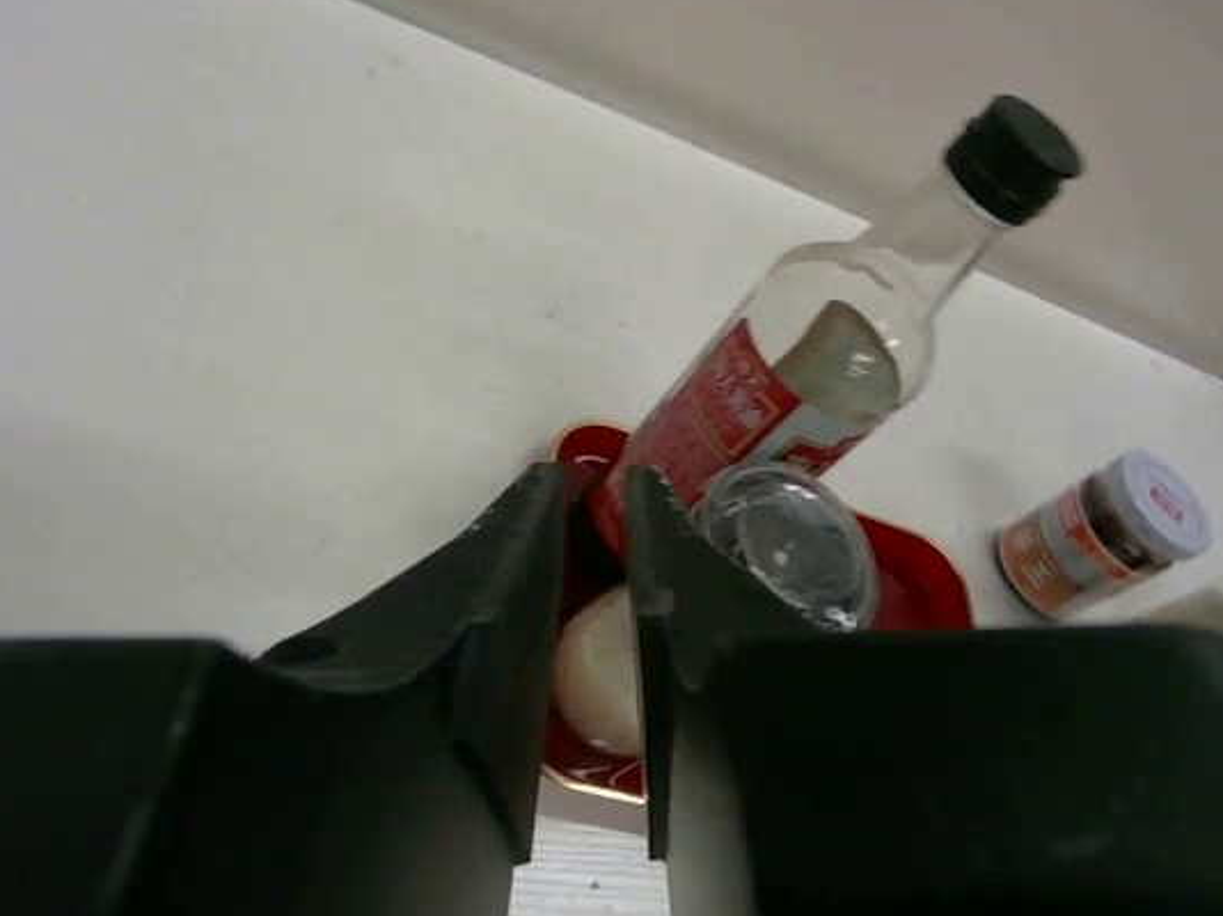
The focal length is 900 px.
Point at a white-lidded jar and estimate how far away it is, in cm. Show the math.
Pixel: (1118, 527)
Edges: (1007, 581), (1189, 490)
Span in the image = sqrt((1189 - 1007)^2 + (581 - 490)^2) = 203 px
Actual span: about 10.7 cm
Distance = focal length * actual span / span in the image = 900 * 10.7 / 203 = 47.4 cm
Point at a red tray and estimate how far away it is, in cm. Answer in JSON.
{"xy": [924, 591], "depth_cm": 47.6}
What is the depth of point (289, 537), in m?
0.344
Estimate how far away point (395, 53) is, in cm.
55.1
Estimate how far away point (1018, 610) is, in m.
0.509
